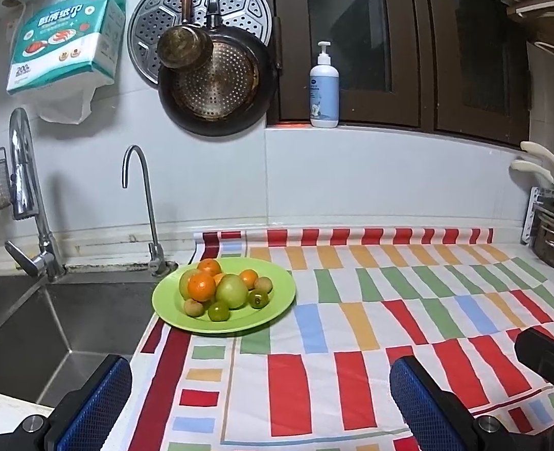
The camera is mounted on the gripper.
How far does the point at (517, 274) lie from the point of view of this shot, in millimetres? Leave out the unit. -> 528
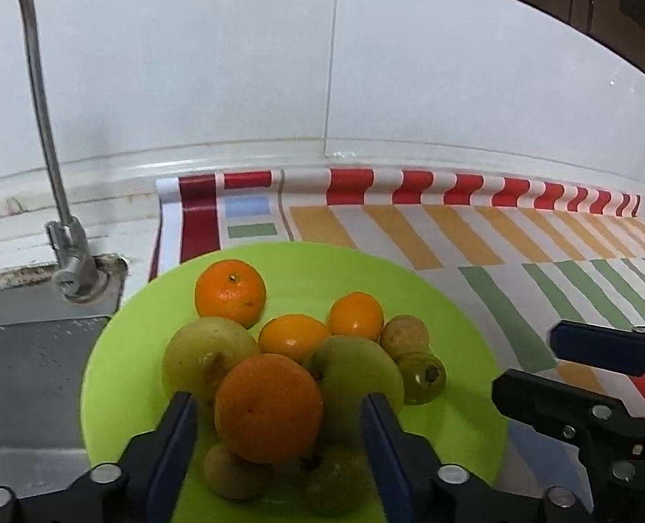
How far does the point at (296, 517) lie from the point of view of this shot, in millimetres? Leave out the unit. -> 131
